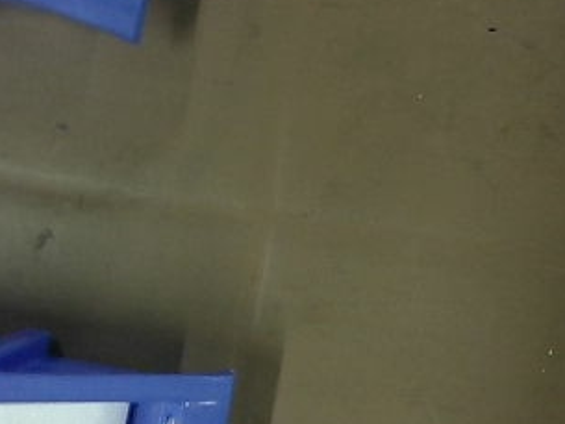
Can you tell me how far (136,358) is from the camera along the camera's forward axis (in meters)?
0.469

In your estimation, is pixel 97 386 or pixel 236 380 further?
pixel 236 380

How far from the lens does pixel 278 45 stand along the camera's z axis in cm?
47.1

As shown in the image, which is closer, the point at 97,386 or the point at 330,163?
the point at 97,386

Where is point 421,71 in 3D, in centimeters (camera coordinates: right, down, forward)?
(7.6, -7.7, 47.1)

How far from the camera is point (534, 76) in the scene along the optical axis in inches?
18.56

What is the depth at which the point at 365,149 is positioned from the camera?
0.470 metres

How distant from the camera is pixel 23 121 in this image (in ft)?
1.540

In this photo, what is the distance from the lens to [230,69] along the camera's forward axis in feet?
1.544

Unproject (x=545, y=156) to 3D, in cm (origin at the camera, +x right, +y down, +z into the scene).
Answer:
(14.4, -3.0, 47.1)

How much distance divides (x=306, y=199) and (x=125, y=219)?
10.0 cm

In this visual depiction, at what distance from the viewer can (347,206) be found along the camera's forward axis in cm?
47.0

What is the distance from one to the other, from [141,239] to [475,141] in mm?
191

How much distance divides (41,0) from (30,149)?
106 mm

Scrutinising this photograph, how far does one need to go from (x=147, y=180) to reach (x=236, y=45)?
88 millimetres

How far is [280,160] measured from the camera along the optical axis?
18.51 inches

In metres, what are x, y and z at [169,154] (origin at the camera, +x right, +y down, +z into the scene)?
(-0.062, -0.031, 0.470)

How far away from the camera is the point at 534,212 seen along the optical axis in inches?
18.53

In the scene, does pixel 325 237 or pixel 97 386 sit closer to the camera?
pixel 97 386

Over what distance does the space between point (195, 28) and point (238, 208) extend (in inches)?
3.96

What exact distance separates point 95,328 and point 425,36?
0.241 meters
